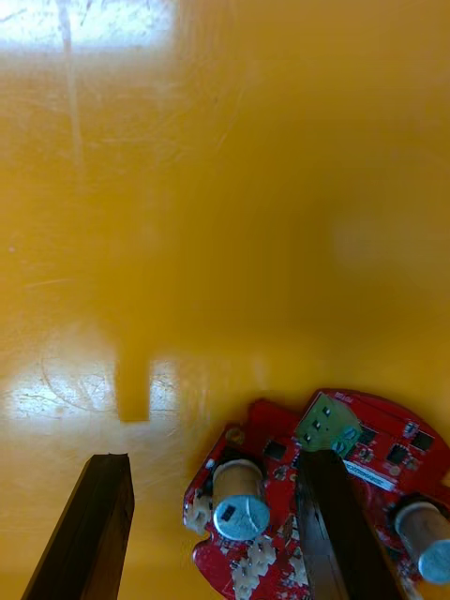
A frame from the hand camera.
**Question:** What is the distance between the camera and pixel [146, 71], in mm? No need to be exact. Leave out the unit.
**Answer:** 80

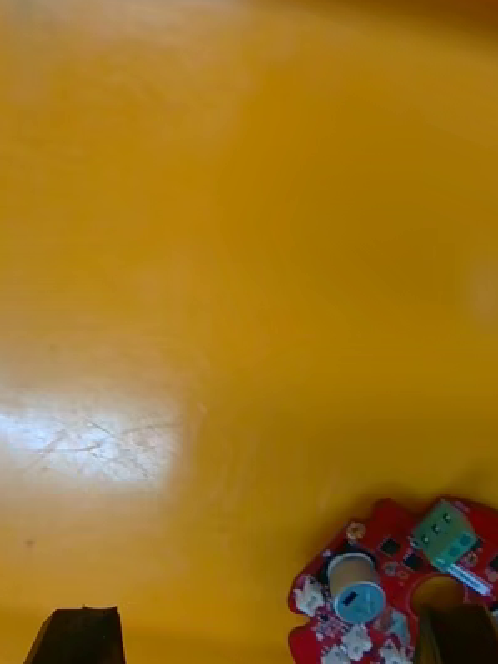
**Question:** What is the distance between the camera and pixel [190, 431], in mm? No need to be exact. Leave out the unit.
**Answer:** 203

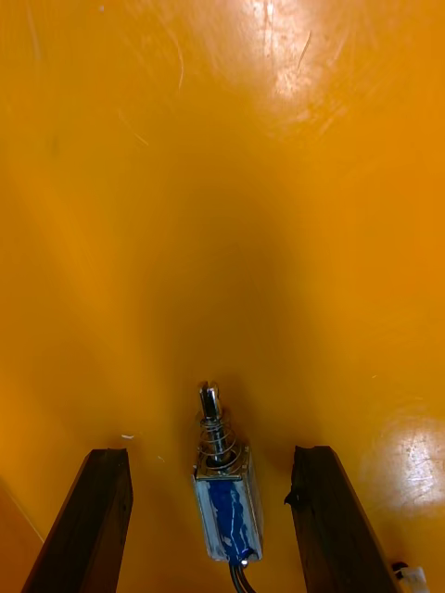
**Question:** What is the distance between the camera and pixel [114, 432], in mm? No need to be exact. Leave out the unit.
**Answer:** 107

